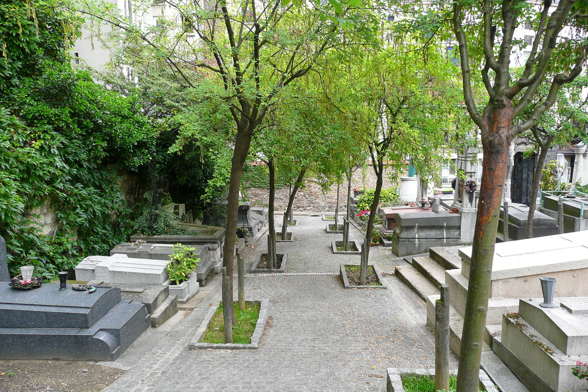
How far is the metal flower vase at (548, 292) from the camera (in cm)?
448.4
